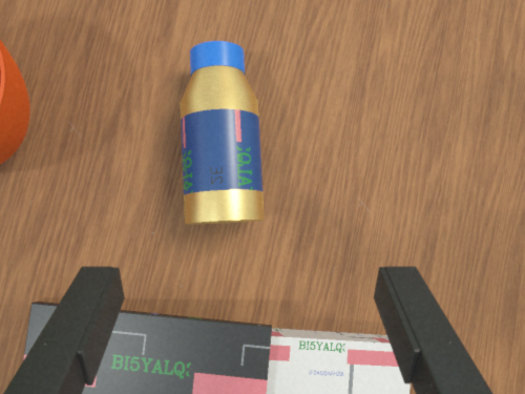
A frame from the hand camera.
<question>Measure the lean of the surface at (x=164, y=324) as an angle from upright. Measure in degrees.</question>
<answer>78</answer>
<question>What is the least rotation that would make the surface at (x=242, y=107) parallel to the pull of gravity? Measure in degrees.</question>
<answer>63</answer>
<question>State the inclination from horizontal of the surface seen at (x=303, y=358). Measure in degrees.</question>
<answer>0</answer>
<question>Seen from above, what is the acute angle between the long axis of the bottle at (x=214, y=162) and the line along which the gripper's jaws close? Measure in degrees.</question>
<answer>87</answer>
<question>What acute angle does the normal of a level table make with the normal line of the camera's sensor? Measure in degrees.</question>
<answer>12</answer>
